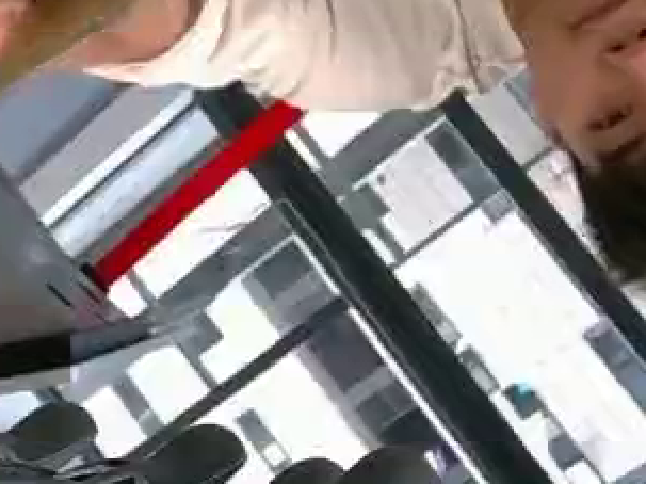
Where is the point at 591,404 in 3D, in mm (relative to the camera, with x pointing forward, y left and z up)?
(3412, -931, -573)

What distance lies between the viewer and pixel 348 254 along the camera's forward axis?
3.421 meters

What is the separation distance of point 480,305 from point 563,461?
0.621 meters

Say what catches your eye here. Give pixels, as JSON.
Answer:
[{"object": "card", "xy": [77, 9]}]

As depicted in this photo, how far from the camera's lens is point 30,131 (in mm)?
3102

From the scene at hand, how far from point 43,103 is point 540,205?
5.829ft

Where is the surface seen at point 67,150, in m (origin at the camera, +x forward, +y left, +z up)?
(3.442, 0.981, 0.352)

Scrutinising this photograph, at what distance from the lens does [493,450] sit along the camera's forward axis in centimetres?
340.5

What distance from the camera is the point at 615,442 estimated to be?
3394 millimetres

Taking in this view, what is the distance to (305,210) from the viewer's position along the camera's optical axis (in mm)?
3436

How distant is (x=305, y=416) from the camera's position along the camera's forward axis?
3624 mm

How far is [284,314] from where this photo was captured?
11.810ft

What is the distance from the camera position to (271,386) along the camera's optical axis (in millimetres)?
3647
